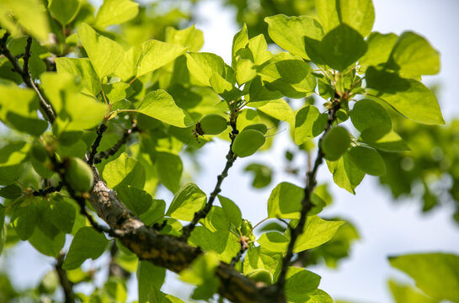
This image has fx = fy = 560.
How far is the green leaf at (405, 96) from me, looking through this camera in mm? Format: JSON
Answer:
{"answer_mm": 431}
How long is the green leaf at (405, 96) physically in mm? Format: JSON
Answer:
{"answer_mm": 70}
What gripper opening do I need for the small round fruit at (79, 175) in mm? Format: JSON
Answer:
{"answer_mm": 20}
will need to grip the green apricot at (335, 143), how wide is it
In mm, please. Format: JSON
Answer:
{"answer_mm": 19}
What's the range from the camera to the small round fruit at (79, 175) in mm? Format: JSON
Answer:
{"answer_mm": 389}
